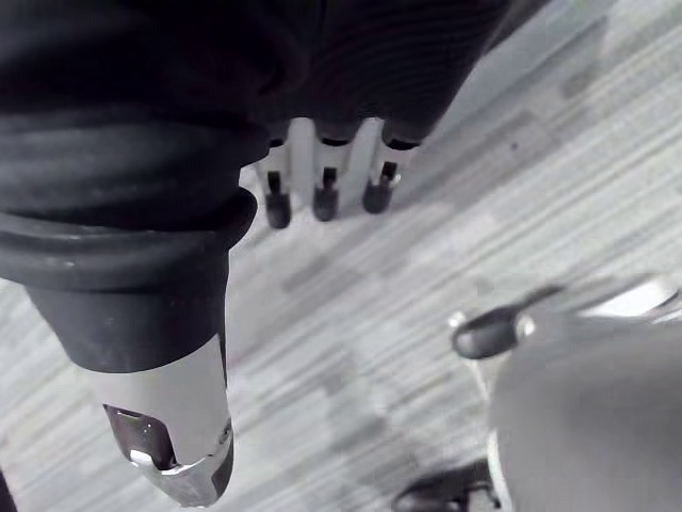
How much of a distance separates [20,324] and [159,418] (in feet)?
3.764

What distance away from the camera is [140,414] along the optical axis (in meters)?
0.088

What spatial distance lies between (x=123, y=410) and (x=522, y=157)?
57.9 centimetres

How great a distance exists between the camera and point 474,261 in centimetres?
50.8

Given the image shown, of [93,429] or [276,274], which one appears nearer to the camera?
[276,274]

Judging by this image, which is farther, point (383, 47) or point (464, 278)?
point (464, 278)

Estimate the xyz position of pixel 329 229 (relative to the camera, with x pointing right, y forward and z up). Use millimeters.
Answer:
(-3, 589, 68)

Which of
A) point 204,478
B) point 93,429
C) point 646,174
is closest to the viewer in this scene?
point 204,478

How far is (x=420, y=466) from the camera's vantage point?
0.547m

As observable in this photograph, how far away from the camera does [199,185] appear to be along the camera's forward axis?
0.198 feet

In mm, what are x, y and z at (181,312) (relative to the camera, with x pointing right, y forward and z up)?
(-35, 76, -11)

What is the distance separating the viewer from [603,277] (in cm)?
46.4

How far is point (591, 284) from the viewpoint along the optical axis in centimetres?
46.8

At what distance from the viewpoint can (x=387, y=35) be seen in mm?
60

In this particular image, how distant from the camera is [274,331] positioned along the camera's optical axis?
63.5 cm

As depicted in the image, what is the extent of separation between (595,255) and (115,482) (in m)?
1.072

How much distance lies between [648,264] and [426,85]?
1.839 feet

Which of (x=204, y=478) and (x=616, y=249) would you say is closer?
(x=204, y=478)

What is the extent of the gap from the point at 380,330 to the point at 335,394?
150mm

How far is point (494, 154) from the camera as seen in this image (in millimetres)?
507

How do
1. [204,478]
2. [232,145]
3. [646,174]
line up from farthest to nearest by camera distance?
[646,174]
[204,478]
[232,145]

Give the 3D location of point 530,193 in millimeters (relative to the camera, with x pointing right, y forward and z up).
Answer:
(304, 494, 112)

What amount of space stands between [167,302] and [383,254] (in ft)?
1.603
